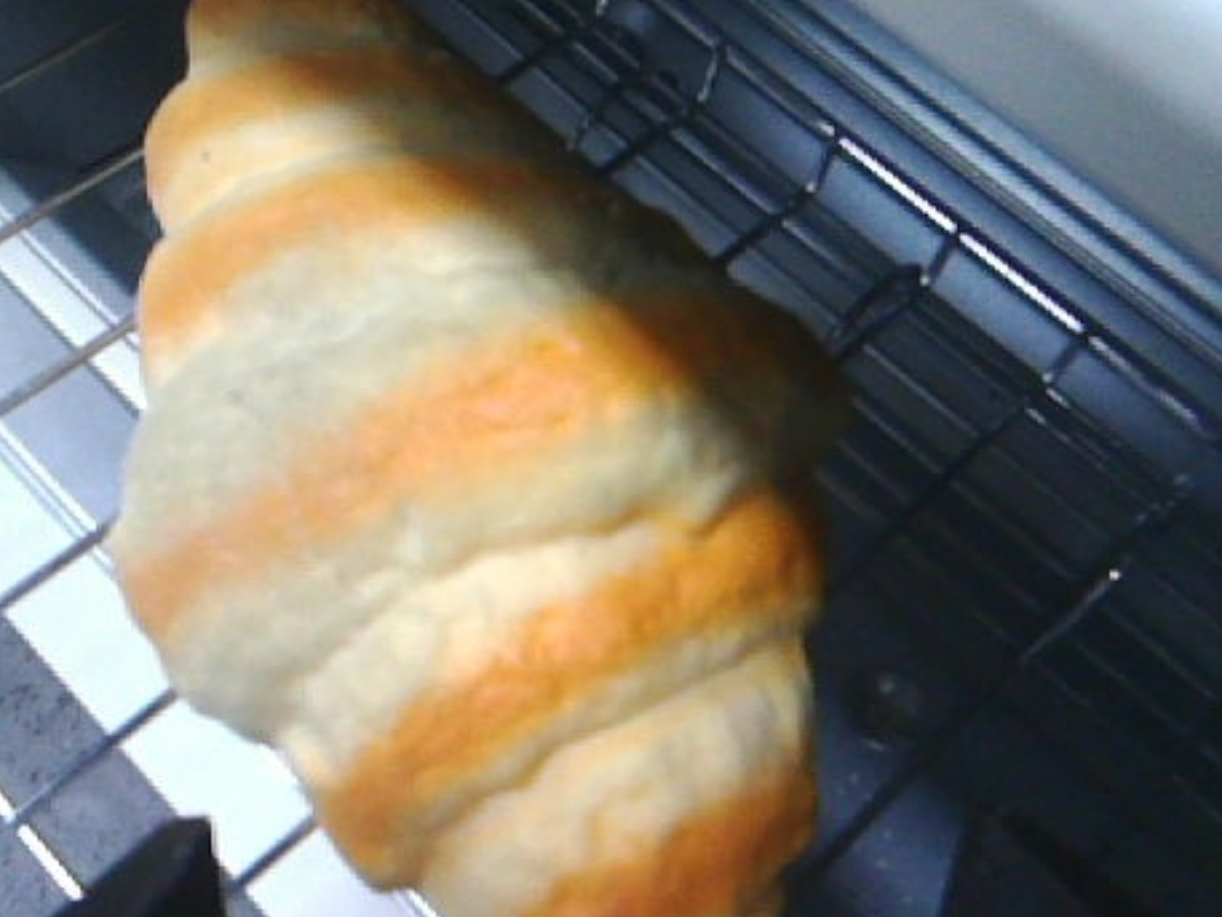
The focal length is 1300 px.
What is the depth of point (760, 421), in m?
0.134
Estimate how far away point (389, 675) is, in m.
0.122
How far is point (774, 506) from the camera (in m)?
0.132
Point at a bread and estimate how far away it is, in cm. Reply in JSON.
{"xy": [463, 533], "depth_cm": 12.1}
